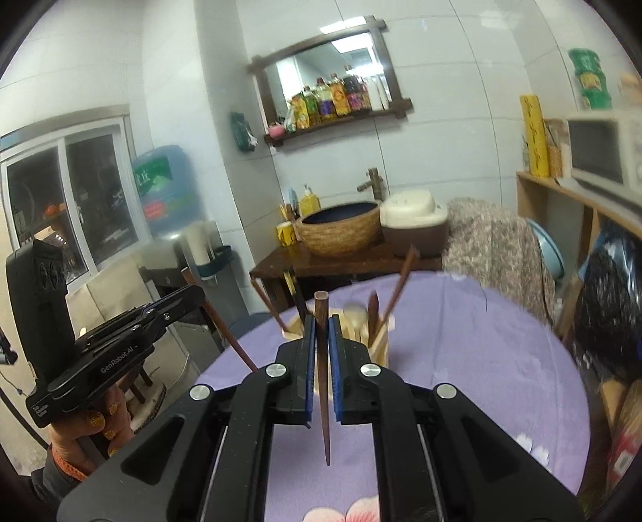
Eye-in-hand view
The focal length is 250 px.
how much farther the spot at (317, 222) is than the spot at (409, 374) (cm)	76.4
d(the spot at (193, 198), the spot at (409, 374)) (cm)	108.7
measured depth of the spot at (159, 349) (cm)	101.8
sensor-to-spot at (421, 259) distance (cm)	77.5
the spot at (277, 249) depth value (cm)	126.2
